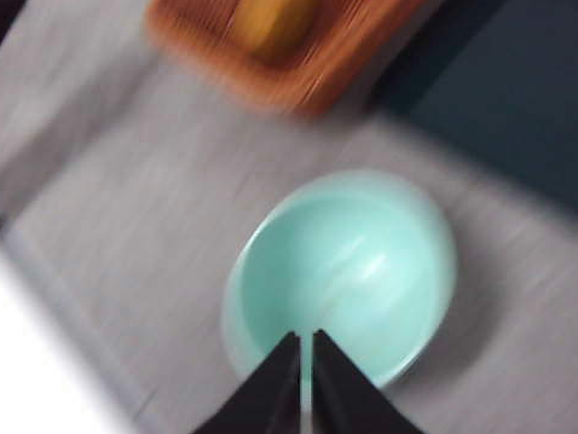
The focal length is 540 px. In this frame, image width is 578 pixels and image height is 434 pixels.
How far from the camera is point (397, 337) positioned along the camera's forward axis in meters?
0.316

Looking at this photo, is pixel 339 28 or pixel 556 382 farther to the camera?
pixel 339 28

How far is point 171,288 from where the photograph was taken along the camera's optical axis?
39.2 centimetres

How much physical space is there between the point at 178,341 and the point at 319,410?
0.281m

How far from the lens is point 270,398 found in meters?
0.090

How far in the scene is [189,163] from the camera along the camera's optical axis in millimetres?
443

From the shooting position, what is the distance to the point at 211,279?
38.4 centimetres

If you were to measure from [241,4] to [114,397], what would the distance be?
0.987 feet

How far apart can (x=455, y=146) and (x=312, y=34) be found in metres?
0.162

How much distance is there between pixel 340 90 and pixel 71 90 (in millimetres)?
283

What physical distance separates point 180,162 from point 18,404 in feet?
0.690

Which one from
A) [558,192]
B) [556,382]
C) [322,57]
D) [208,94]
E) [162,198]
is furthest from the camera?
[208,94]

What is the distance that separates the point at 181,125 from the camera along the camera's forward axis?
1.530 ft

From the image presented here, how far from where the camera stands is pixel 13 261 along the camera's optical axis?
45.7cm

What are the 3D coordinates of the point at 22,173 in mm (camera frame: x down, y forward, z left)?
(-40, 506, 243)

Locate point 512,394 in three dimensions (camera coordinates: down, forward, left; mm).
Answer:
(94, 286, -118)

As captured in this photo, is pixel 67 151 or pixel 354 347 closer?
pixel 354 347

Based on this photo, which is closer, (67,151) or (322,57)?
(322,57)

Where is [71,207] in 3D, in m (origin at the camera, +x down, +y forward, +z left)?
(-0.008, 0.464, 0.182)

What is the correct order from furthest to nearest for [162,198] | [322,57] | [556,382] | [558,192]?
[162,198], [322,57], [558,192], [556,382]

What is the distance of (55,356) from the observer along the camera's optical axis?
1.301 ft

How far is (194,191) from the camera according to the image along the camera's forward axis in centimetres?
42.7

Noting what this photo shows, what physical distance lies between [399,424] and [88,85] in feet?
1.719
